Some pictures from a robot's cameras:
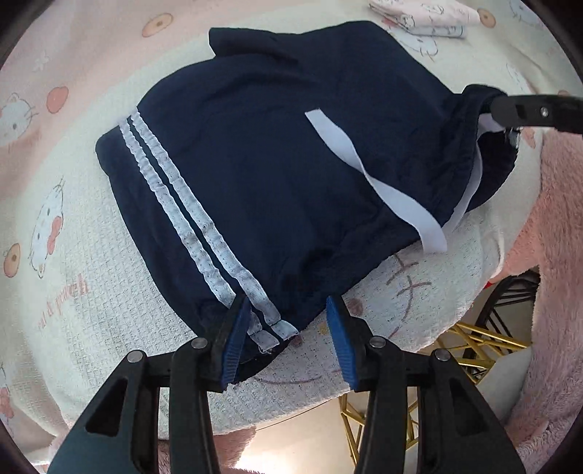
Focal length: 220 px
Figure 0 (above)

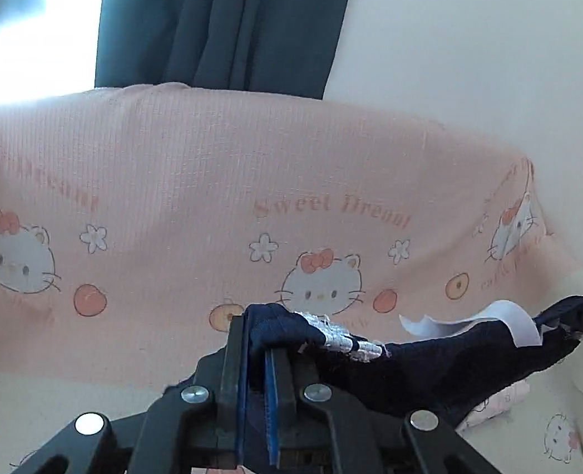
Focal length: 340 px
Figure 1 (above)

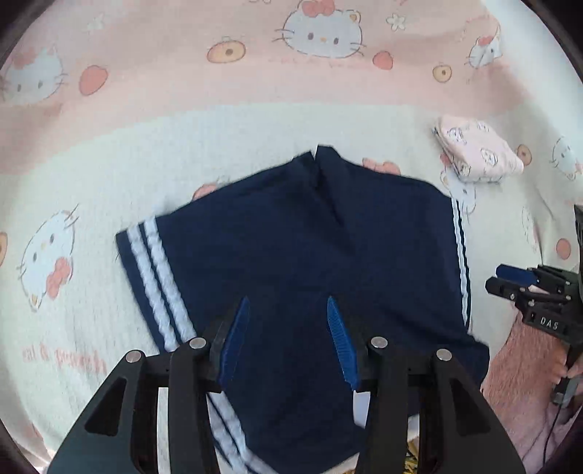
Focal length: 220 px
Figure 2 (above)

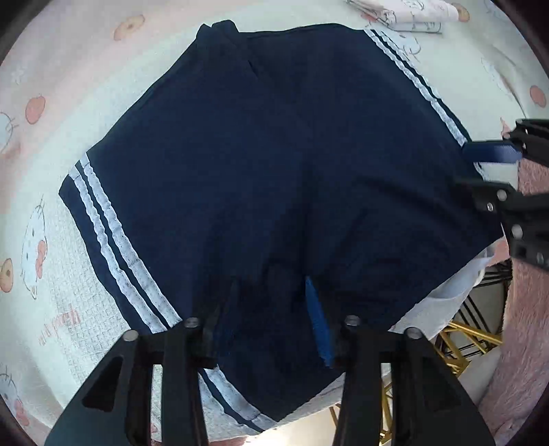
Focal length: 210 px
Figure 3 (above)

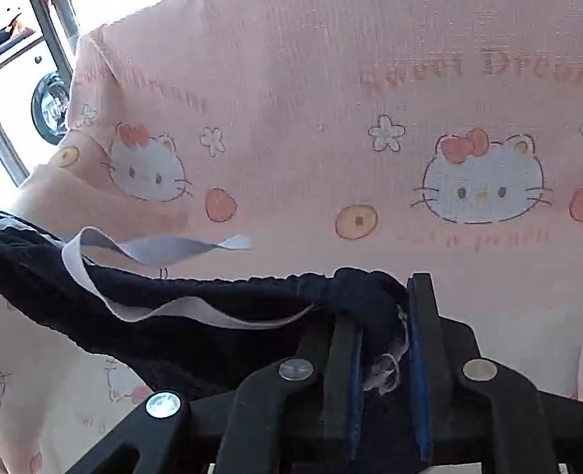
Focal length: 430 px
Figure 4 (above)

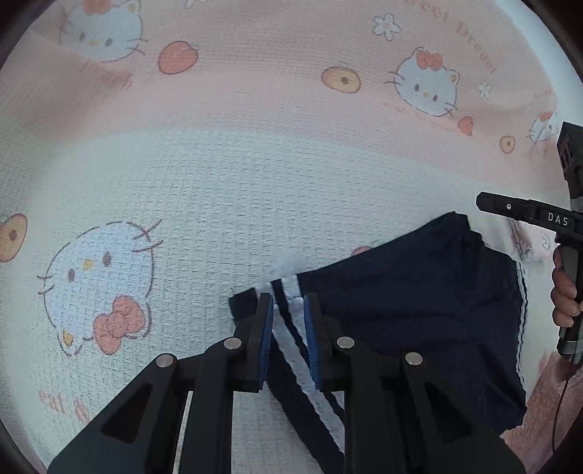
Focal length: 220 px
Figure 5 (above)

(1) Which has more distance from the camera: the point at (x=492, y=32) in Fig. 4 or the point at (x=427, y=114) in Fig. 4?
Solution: The point at (x=427, y=114) in Fig. 4, it's more distant.
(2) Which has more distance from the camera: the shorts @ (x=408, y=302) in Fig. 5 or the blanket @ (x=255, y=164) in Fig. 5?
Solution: It would be the blanket.
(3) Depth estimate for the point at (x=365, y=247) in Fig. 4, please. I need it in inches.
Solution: It's 24.4in away.
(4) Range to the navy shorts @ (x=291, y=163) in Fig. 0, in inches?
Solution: It's roughly 5.4in from the lens.
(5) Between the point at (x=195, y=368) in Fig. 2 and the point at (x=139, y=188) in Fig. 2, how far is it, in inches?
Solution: Just about 9.8in.
